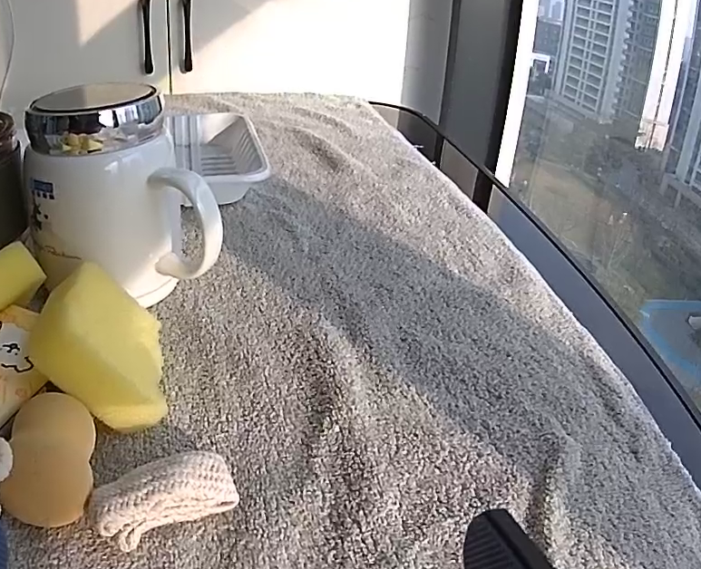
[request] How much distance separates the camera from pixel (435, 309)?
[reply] ~34.4 cm.
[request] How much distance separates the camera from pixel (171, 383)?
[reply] ~25.8 cm.
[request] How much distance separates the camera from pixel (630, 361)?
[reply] ~33.5 cm.
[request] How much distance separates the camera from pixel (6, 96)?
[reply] ~74.9 cm.
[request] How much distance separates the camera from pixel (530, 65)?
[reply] ~88.1 cm.
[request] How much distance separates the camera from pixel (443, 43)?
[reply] ~87.7 cm.
